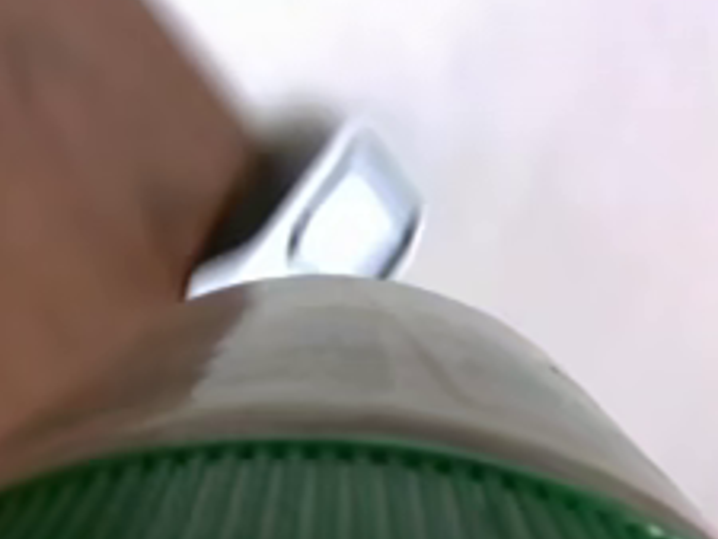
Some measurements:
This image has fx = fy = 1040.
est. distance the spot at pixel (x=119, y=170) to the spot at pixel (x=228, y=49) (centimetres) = 12
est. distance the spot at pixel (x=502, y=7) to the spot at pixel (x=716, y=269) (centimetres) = 22
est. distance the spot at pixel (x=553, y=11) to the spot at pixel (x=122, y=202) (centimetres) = 24
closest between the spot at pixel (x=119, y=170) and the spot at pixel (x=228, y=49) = spot at pixel (x=119, y=170)
